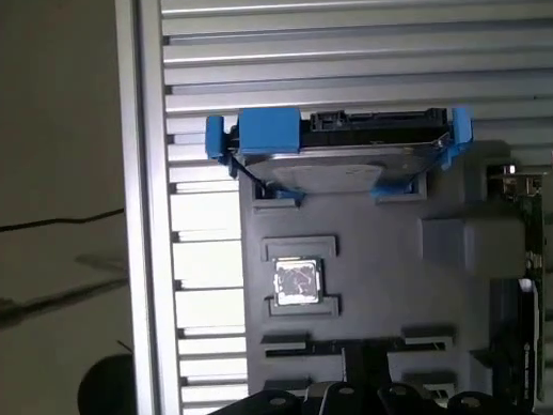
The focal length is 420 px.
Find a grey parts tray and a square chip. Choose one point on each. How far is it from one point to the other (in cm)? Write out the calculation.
Grey parts tray: pixel (393, 281), depth ≈ 33.5 cm
Square chip: pixel (297, 281), depth ≈ 32.4 cm
Difference across the image ≈ 7.5 cm
Depth difference = 33.5 − 32.4 = 1.1 cm
Distance = √(difference across the image² + depth difference²) = √(7.5² + 1.1²) = 7.6 cm
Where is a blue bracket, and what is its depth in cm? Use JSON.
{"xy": [270, 131], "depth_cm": 18.2}
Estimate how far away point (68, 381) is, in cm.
118.7
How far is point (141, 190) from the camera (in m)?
0.34
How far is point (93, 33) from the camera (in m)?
1.15
